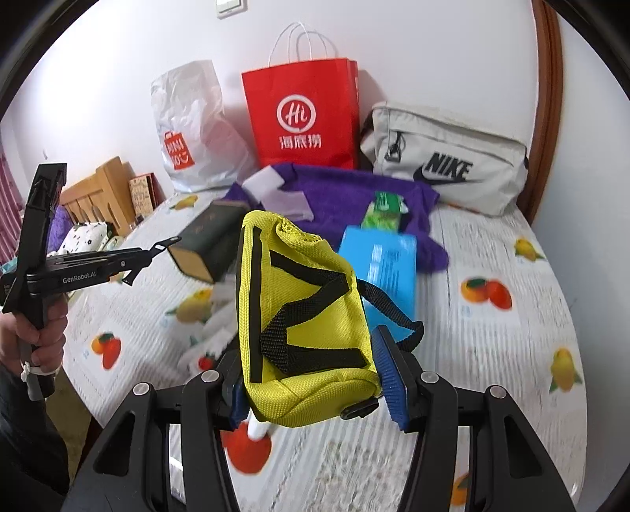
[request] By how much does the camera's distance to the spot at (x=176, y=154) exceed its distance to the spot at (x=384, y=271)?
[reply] 221 mm.
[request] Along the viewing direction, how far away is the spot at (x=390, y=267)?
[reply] 236 mm.
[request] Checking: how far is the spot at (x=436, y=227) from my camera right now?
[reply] 373 mm.
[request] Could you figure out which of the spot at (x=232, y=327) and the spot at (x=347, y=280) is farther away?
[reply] The spot at (x=232, y=327).
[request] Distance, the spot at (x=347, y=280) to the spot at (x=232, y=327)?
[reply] 164 mm.
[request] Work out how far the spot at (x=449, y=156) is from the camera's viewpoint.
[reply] 370 mm.
